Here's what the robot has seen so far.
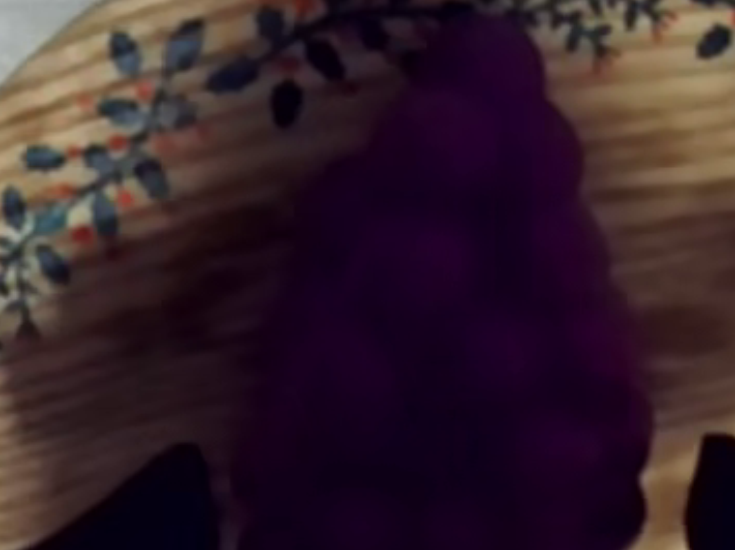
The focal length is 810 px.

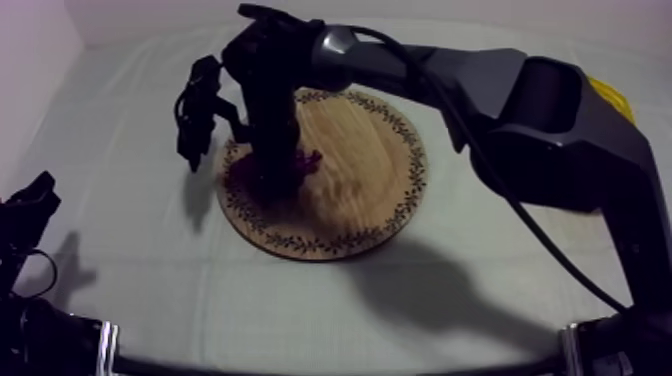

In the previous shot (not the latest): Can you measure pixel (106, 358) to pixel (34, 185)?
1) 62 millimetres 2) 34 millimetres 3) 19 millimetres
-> 2) 34 millimetres
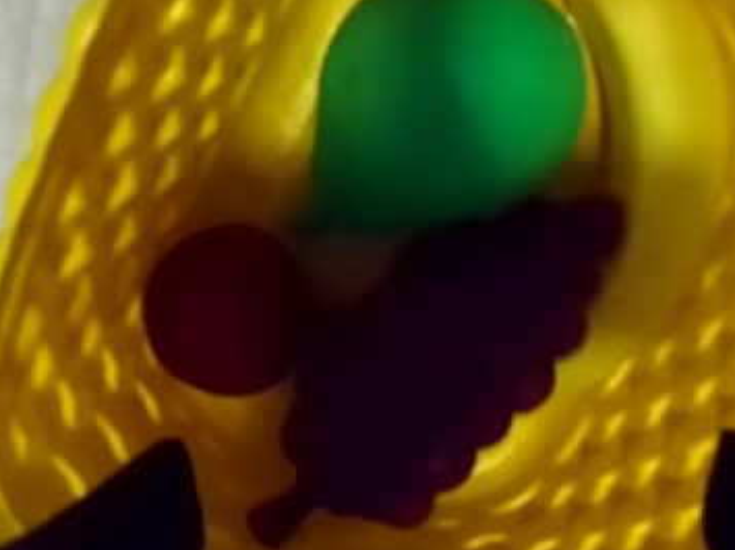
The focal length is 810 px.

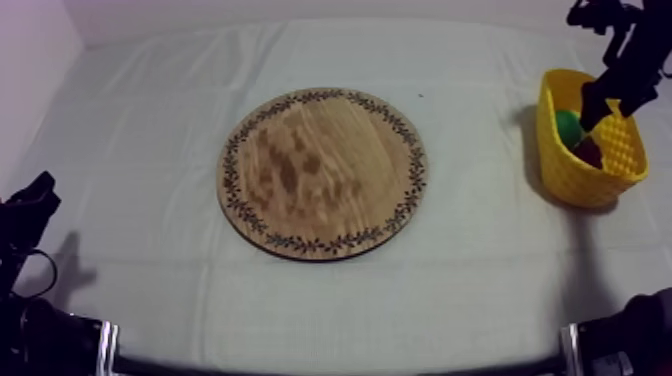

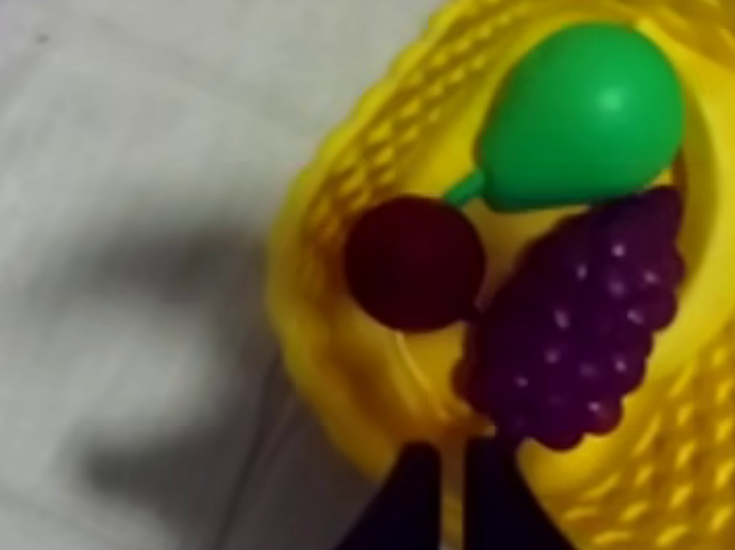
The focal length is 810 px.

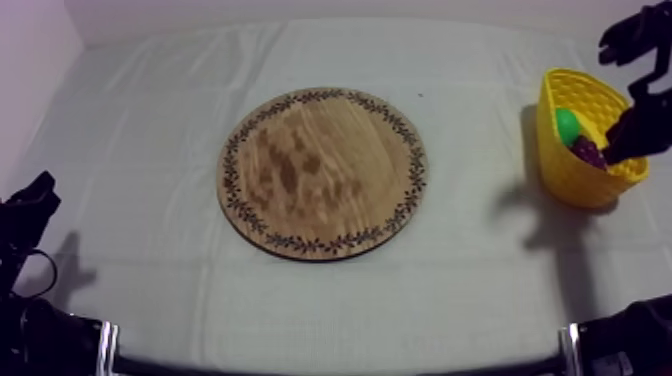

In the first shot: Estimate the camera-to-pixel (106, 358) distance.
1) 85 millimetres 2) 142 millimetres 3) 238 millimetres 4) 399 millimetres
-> 2) 142 millimetres
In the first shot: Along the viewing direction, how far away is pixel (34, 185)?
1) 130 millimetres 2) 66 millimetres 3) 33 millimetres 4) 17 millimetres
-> 1) 130 millimetres
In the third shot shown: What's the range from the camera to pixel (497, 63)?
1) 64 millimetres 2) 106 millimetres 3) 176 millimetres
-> 3) 176 millimetres
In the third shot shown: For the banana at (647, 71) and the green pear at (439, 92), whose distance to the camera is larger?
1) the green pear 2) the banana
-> 2) the banana
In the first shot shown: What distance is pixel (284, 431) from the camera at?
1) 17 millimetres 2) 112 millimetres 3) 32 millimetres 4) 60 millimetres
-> 2) 112 millimetres
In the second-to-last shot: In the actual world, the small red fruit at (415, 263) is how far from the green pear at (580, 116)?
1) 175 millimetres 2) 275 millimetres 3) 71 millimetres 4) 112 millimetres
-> 3) 71 millimetres
